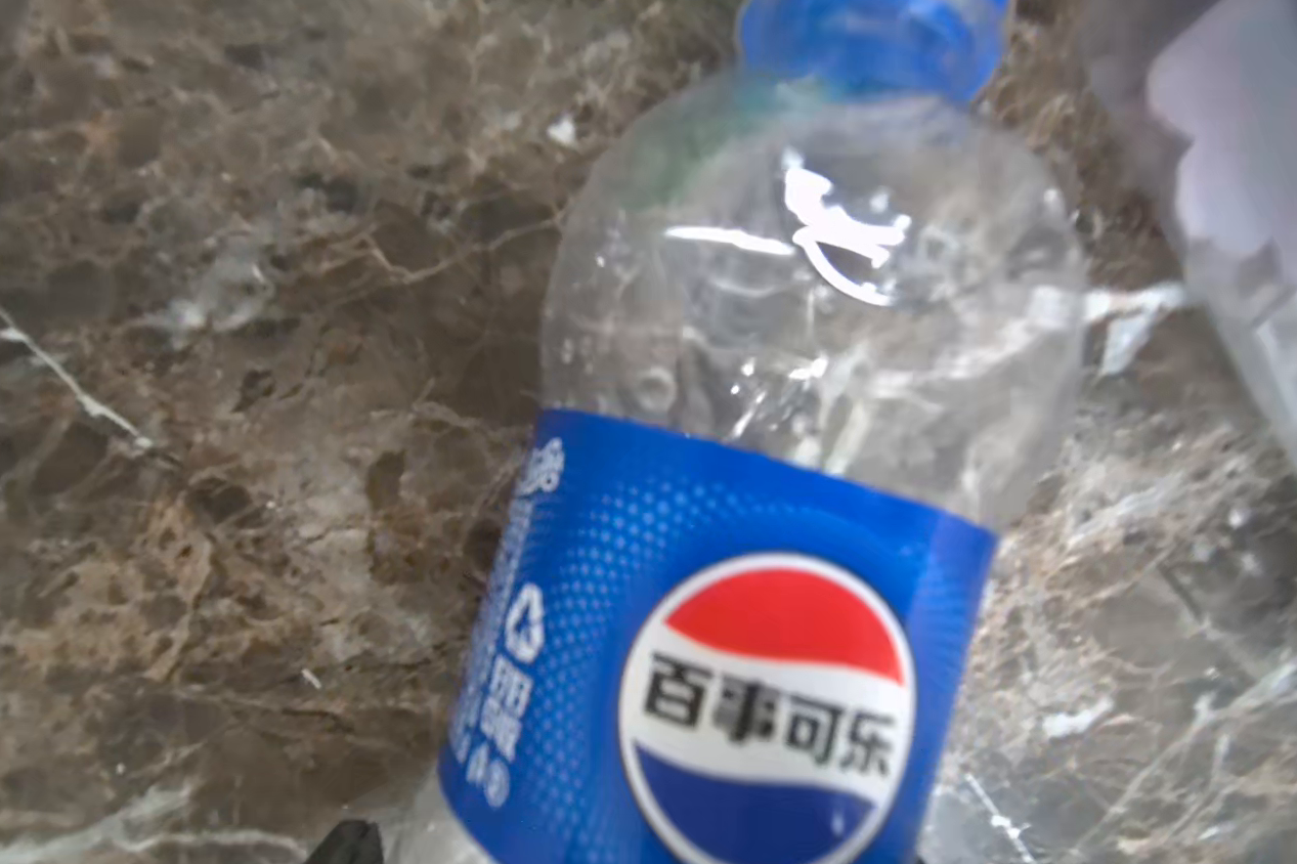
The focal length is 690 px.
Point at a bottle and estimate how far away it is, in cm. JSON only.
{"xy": [709, 781], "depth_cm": 6.1}
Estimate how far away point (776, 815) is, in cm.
6.0
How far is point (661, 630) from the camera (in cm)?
6.3
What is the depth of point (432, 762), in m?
0.111
